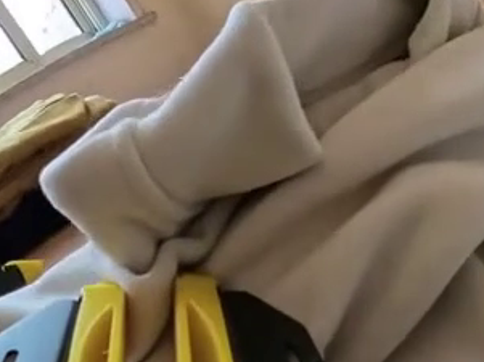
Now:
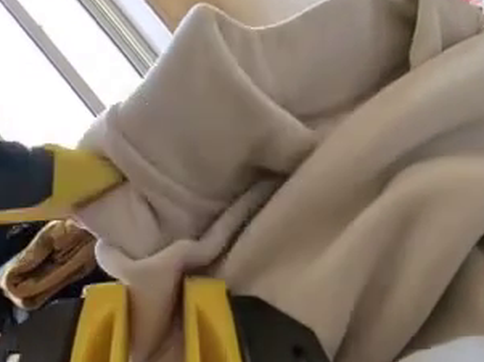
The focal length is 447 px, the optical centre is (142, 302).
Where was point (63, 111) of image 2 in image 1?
out of view
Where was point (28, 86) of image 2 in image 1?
out of view
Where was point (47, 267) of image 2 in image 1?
out of view
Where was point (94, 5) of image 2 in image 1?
out of view
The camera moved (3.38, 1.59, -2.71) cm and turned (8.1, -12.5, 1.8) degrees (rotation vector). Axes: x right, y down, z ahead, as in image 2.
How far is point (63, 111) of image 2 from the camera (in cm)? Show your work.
In image 1: out of view, so can't triangulate
Depth ≈ 217.5 cm
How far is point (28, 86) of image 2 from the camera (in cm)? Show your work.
In image 1: out of view, so can't triangulate
Depth ≈ 211.4 cm
